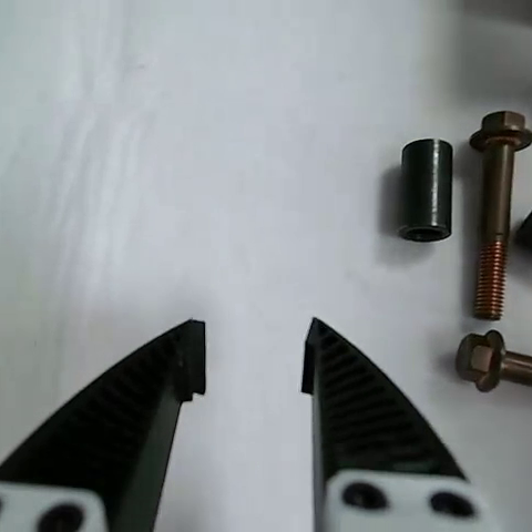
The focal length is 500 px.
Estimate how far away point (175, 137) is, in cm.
22.4
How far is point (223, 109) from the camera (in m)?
0.22
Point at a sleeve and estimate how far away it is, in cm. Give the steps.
Pixel: (426, 188)
Edge pixels: (425, 242), (427, 139)
Span in pixels = √((427 − 425)² + (242 − 139)²) = 103 px
Actual span ≈ 3.7 cm
Depth = focal length × actual span ÷ span in pixels = 500 × 3.7 ÷ 103 = 18.0 cm
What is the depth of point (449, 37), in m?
0.22
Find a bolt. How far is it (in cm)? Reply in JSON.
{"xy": [494, 211], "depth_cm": 17.6}
